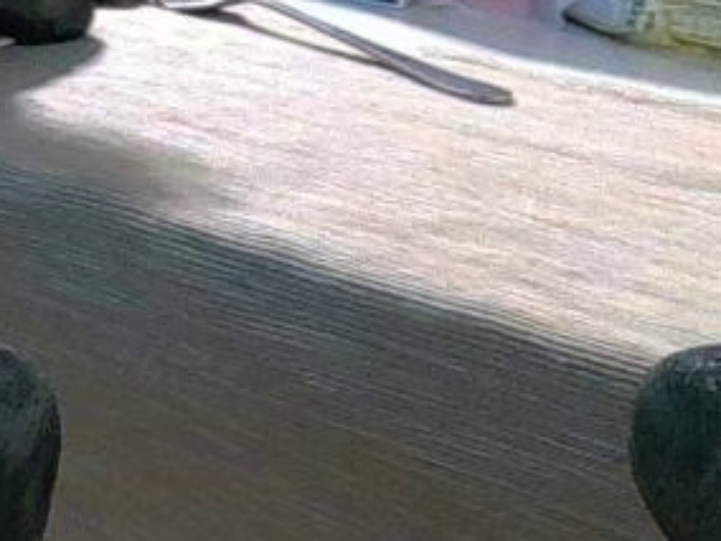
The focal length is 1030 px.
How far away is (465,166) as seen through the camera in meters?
0.27

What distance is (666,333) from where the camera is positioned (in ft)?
0.61

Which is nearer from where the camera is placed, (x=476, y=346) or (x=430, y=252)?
(x=476, y=346)

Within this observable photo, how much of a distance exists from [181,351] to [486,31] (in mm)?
302

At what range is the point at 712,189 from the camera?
0.916 ft

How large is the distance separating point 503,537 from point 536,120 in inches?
6.37

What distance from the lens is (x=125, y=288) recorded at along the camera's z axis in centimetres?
21.1

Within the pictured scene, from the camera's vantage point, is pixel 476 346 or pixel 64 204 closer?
pixel 476 346

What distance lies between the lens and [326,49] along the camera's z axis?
0.38 m

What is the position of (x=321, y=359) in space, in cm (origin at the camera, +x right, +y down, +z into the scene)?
(-0.8, 1.7, 19.6)

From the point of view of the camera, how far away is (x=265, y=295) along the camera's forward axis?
0.647ft

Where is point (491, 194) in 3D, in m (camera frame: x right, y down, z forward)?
(0.030, -0.018, 0.247)

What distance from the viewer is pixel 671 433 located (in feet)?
0.33

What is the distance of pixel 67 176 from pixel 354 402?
0.08 m

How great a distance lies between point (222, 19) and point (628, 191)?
0.20m

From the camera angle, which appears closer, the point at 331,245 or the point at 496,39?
the point at 331,245

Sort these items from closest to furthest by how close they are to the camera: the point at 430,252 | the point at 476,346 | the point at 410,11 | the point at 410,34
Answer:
the point at 476,346
the point at 430,252
the point at 410,34
the point at 410,11

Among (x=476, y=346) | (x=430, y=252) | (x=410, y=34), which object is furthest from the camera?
(x=410, y=34)

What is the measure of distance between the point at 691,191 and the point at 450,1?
26.9cm

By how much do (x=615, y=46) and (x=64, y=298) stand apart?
0.34 meters

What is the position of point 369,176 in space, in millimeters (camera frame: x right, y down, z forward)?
(1, -22, 246)

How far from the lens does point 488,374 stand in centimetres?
18.4

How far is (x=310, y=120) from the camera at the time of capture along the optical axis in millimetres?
285
